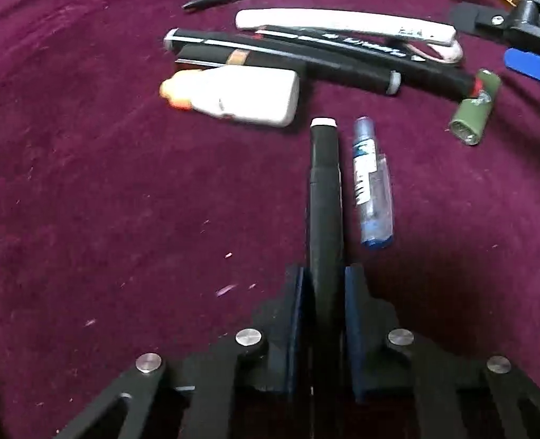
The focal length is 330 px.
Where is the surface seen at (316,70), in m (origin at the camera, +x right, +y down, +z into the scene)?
(0.024, -0.084, 0.169)

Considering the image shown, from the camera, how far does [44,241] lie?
133 millimetres

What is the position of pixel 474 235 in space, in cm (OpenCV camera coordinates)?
(10.4, 1.0, 14.2)

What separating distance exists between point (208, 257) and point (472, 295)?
122 mm

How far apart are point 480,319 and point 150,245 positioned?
0.155 m

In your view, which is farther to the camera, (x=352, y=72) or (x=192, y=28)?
(x=192, y=28)

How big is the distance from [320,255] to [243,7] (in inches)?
7.70

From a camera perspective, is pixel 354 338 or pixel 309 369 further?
pixel 309 369

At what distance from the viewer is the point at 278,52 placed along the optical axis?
164mm

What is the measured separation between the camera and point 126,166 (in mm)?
150

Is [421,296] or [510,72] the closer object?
[421,296]

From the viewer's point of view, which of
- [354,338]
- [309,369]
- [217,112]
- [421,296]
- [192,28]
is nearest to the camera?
[354,338]

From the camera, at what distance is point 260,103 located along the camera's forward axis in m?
0.145

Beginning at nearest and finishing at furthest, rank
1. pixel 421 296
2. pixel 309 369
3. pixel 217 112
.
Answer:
pixel 309 369
pixel 421 296
pixel 217 112

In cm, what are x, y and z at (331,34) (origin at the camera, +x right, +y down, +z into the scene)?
(3.4, -11.1, 17.1)

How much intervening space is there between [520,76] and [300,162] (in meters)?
0.226

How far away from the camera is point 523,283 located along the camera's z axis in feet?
0.432

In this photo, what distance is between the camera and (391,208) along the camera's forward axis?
0.143 meters

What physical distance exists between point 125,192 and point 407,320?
14.1 cm

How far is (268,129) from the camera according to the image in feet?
0.531

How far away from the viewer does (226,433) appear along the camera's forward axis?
0.171 feet

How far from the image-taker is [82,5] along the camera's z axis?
21.3cm

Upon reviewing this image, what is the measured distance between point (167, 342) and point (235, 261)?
0.045 m
